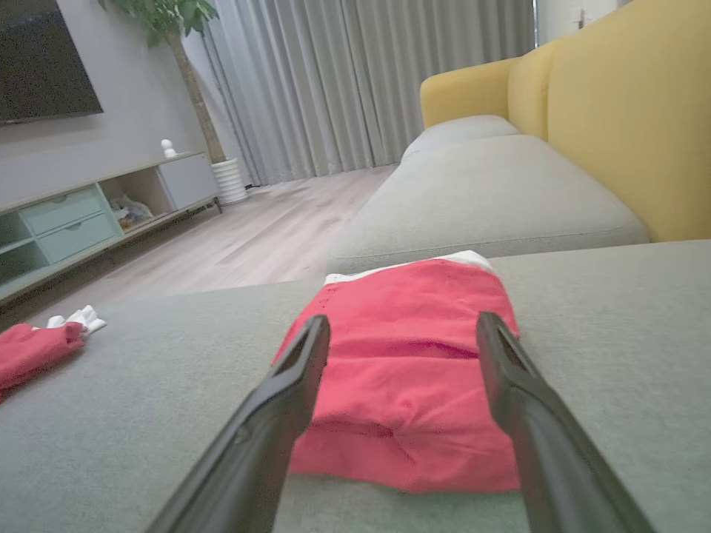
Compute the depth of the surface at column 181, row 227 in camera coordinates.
298.3 cm
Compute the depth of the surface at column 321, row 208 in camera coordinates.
256.4 cm
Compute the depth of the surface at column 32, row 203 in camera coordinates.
189.9 cm
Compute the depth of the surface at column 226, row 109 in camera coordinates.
393.7 cm
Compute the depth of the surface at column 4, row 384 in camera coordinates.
38.3 cm
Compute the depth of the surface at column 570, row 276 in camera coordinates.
32.9 cm
